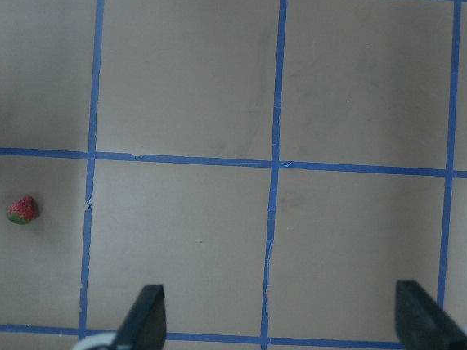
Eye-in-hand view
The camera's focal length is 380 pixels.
- depth from camera for the strawberry located at (21, 213)
Answer in a sentence.
- I'd estimate 47.4 centimeters.
- How far left/right must the TCP travel to sit in line with the strawberry located at (21, 213)? Answer in a sentence.
- I'd say 30.0 centimeters to the left.
